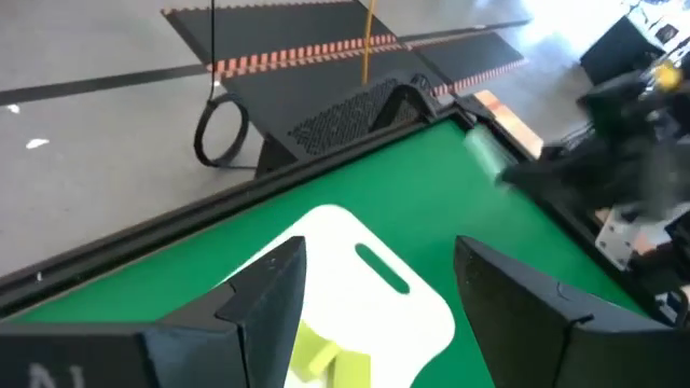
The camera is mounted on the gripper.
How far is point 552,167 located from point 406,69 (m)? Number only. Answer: 2.27
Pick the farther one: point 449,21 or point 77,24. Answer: point 449,21
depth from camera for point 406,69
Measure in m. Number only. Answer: 2.41
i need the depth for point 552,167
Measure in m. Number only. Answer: 0.31
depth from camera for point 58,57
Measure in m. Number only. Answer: 1.43
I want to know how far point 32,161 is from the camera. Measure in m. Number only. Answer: 1.16
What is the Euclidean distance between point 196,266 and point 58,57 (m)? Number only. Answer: 1.68
